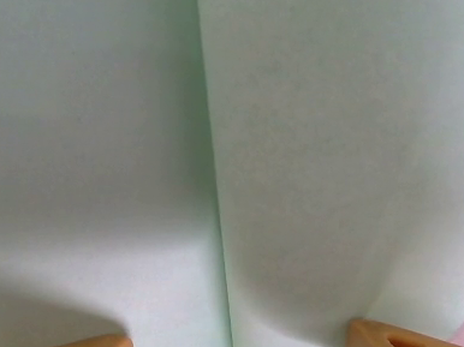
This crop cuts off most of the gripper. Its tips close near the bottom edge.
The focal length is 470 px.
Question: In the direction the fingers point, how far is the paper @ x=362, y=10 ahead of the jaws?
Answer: About 1.1 cm.

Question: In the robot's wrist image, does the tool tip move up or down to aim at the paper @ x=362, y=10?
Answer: Go up to aim at the paper @ x=362, y=10.

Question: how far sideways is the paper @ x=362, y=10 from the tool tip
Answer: About 2.1 cm right.

